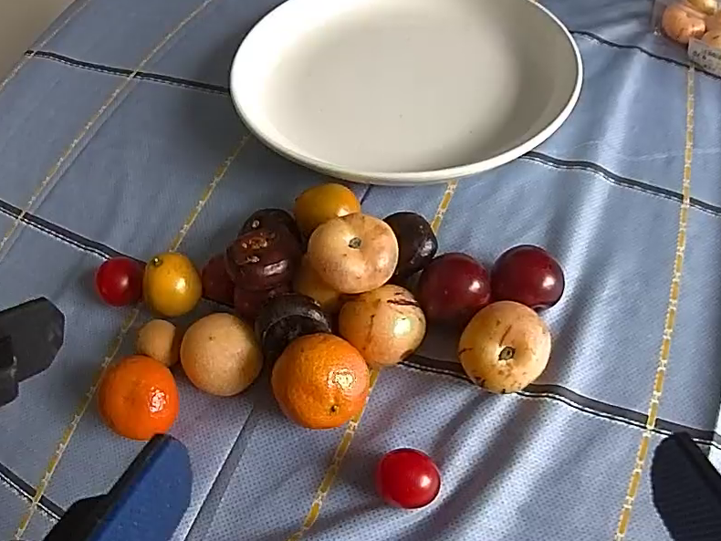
Quick one: is the small red tomato at (405, 474) under 0.013 m wide? Return a boolean.
false

Could you tell me whether the orange at (318, 376) would fit into a gap 0.09 m wide? Return a boolean.
true

Figure out whether the white plate or the orange at (318, 376) is nearer the camera.
orange

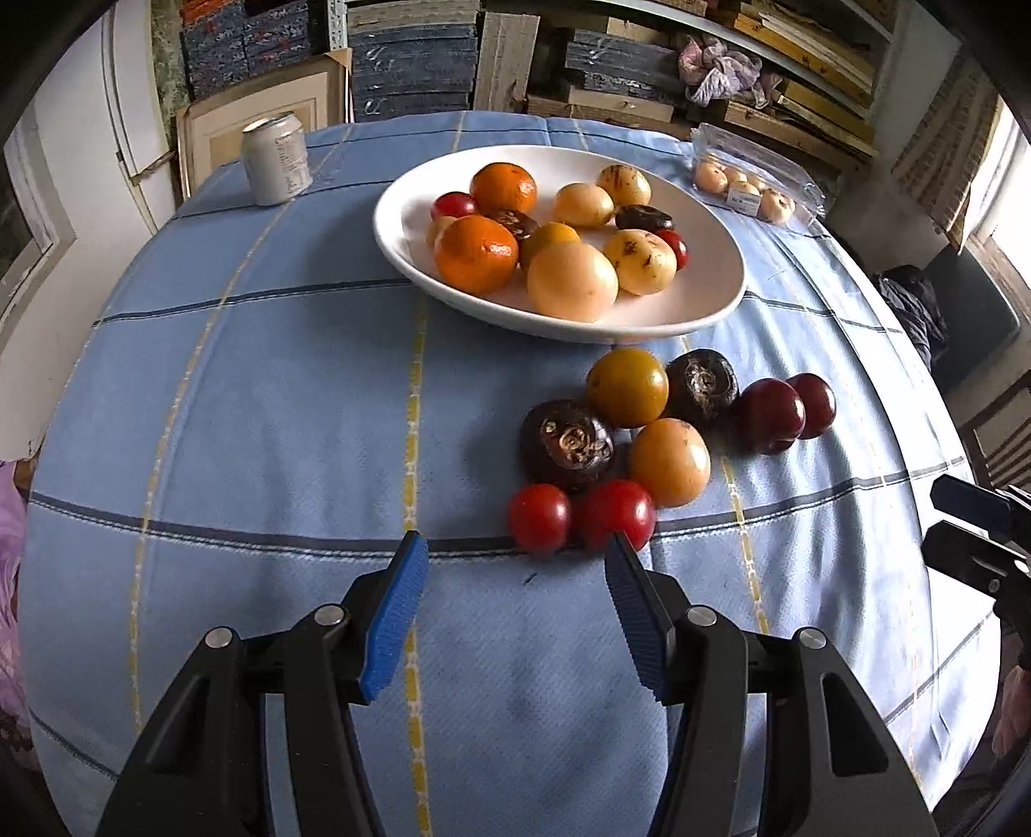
Figure out whether the small red tomato at (539, 512) or the drink can is nearer the camera.
small red tomato

